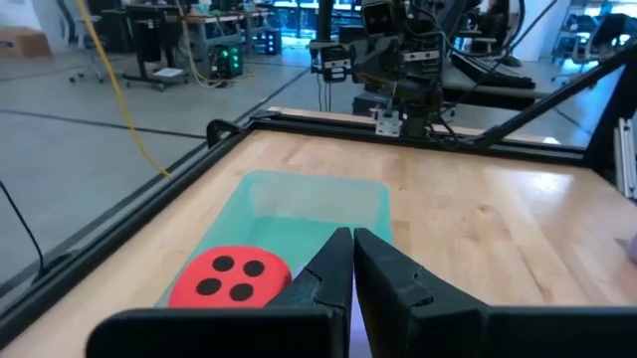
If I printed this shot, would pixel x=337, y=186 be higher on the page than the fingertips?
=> Yes.
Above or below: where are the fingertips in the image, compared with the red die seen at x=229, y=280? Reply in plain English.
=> In the image, the fingertips are above the red die seen at x=229, y=280.
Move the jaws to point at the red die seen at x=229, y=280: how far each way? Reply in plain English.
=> Just 7.9 cm left and 9.6 cm down.
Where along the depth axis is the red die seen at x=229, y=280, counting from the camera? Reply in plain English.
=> Close to 24.1 cm.
